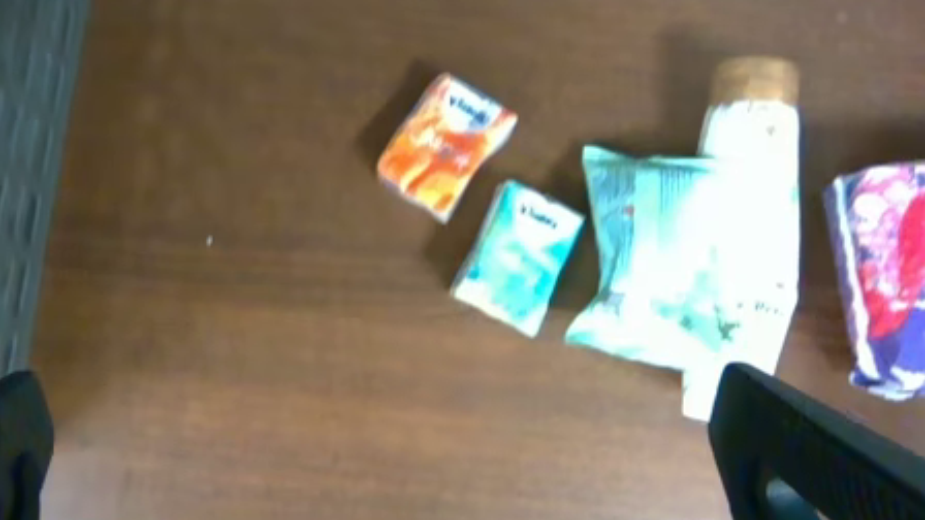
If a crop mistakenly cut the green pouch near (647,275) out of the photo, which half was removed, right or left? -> right
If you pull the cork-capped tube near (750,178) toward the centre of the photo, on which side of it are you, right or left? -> left
